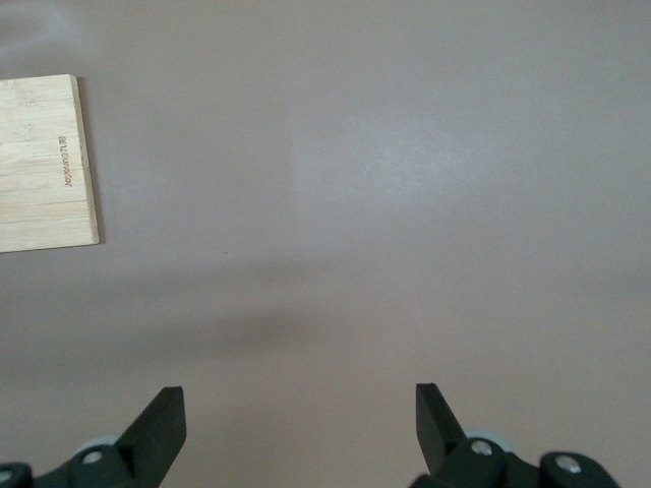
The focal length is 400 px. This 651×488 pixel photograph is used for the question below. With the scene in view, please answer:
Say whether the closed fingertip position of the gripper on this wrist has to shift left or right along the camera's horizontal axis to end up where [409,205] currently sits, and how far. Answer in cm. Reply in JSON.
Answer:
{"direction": "right", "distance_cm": 12.7}

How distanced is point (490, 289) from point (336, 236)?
23.9 cm

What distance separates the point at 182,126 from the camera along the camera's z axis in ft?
1.837

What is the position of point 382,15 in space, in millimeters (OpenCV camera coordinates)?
(76, -318, 540)

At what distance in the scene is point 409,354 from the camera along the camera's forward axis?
585mm

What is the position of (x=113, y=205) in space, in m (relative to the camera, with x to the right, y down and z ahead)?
(-0.314, -0.058, 0.572)

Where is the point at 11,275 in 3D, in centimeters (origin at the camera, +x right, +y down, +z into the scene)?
(-47.3, 4.4, 58.4)

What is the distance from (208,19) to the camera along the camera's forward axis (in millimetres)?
546

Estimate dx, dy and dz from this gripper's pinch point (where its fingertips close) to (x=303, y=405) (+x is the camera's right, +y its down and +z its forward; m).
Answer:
(-0.026, 0.182, 0.431)

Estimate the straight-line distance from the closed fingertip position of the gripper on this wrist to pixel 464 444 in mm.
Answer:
75

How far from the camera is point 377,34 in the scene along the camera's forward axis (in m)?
0.543

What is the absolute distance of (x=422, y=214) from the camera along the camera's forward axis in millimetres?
565

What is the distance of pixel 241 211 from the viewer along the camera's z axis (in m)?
0.570

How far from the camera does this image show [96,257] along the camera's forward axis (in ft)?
1.902

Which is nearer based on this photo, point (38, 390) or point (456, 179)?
point (456, 179)

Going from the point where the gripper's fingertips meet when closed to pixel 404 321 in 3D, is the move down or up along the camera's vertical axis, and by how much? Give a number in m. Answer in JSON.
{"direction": "down", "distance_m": 0.052}

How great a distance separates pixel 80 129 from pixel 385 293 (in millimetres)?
493

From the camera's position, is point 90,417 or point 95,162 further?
point 90,417

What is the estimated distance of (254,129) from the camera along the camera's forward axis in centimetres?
55.9

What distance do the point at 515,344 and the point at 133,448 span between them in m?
0.580

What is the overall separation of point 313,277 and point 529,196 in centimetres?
33.0

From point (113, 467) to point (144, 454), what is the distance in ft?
0.062

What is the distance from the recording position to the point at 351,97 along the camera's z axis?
551 millimetres

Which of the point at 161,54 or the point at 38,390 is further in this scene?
the point at 38,390

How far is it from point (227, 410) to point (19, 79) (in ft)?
1.826
